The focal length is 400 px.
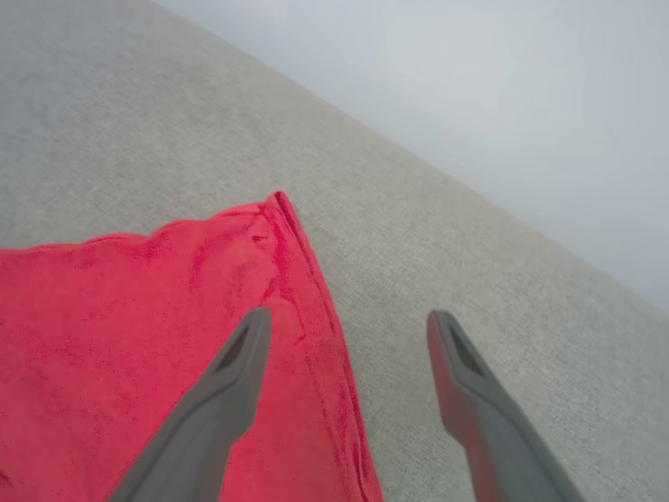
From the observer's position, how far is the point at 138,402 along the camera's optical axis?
199mm

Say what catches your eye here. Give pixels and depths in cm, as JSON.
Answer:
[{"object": "red hem", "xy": [320, 300], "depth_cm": 23.4}]

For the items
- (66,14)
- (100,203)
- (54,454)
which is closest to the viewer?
(54,454)

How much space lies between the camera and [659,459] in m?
0.236

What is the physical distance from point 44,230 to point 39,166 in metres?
0.053

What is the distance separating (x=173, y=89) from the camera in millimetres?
317

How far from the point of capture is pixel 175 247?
237 mm

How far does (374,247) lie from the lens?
0.270m

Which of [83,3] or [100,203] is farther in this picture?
[83,3]

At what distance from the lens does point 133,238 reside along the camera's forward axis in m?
0.237

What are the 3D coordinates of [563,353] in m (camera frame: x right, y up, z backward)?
(0.153, -0.068, -0.259)

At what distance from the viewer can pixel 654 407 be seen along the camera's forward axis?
0.837 ft

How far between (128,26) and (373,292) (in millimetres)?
329

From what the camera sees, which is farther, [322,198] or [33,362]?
[322,198]

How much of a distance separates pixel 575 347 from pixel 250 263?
0.224 metres

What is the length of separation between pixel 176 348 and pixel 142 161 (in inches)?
5.41

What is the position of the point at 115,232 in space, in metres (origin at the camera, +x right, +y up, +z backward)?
(-0.134, 0.011, -0.242)

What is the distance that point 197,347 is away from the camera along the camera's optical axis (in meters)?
0.212
